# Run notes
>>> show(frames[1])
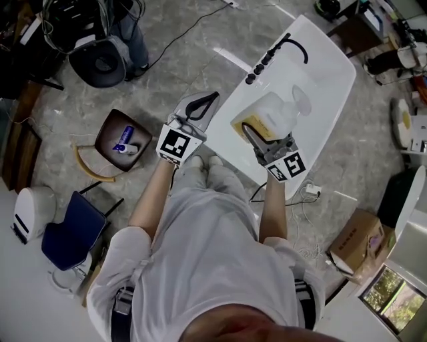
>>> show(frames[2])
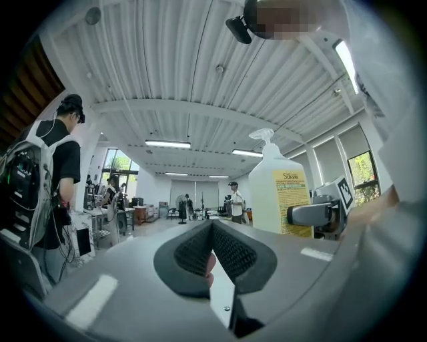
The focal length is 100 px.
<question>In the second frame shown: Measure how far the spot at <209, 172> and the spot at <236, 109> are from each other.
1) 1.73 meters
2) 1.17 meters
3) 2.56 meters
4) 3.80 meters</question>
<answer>4)</answer>
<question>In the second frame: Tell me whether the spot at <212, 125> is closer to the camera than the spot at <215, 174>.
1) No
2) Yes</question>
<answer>2)</answer>
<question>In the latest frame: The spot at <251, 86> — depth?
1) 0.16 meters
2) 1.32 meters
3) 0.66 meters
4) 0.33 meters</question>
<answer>2)</answer>
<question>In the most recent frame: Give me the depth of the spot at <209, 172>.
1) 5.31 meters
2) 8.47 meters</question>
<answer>1)</answer>
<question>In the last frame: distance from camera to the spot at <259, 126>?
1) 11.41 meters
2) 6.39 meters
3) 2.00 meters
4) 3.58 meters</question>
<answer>3)</answer>
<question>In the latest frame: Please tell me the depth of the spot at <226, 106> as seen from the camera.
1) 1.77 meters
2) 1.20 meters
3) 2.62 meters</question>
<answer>1)</answer>
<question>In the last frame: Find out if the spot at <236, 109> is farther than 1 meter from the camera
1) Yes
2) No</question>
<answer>1)</answer>
